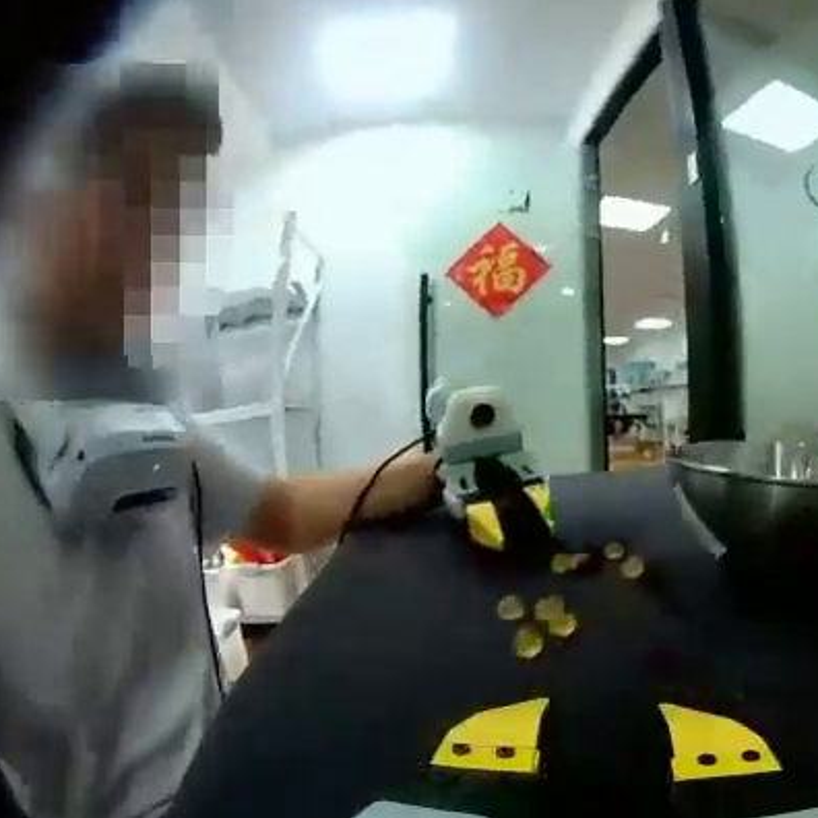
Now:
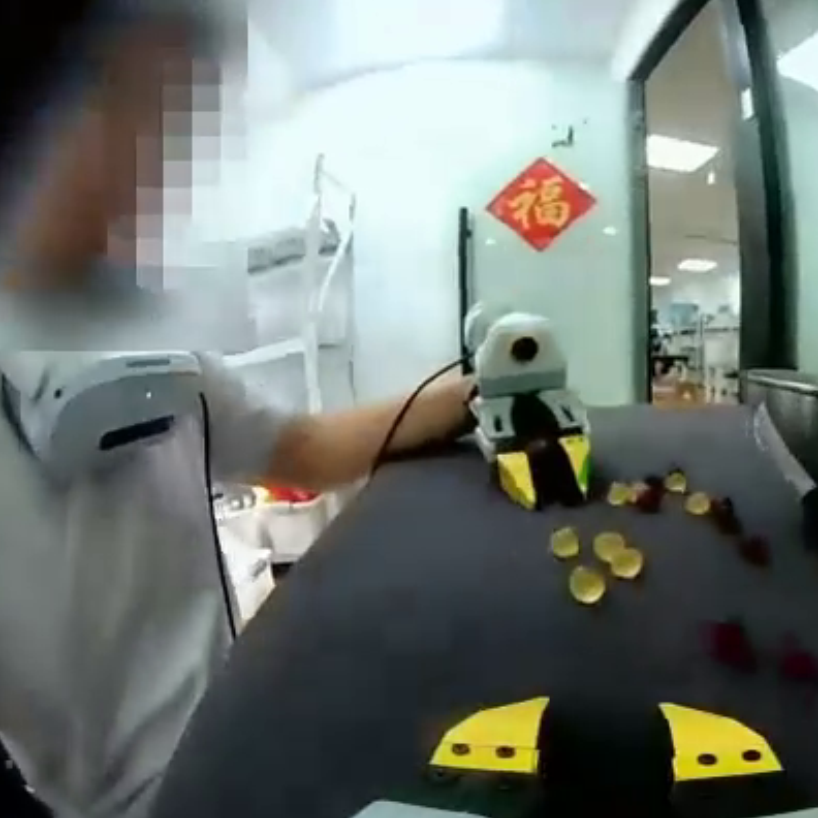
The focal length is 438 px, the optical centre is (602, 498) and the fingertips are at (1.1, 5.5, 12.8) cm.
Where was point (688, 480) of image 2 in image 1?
[629, 546]
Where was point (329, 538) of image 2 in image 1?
[310, 593]
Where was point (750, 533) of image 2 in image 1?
[681, 590]
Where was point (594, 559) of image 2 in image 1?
[536, 621]
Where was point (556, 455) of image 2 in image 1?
[521, 506]
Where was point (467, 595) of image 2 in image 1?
[435, 644]
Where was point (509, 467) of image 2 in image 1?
[477, 517]
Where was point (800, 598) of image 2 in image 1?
[730, 643]
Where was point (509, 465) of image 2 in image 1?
[477, 515]
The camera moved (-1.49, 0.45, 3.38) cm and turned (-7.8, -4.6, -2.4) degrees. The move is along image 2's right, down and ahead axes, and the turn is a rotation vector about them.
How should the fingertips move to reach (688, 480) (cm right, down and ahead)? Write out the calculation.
In image 1: (629, 546)
Lens distortion: too large to triangulate
Depth ≈ 34.3 cm
Right of the camera ≈ 6.9 cm
Down from the camera ≈ -1.5 cm
From the fingertips = (right, down, depth) - fingertips = (6.9, -1.5, 34.3) - (1.1, 5.5, 12.8) = (5.8, -7.0, 21.5) cm
Between the fingers? no
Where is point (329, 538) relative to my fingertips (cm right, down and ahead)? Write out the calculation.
In image 1: (310, 593)
Lens distortion: too large to triangulate
Depth ≈ 23.6 cm
Right of the camera ≈ -17.2 cm
Down from the camera ≈ 2.5 cm
From the fingertips = (right, down, depth) - fingertips = (-17.2, 2.5, 23.6) - (1.1, 5.5, 12.8) = (-18.3, -3.0, 10.8) cm
Between the fingers? no
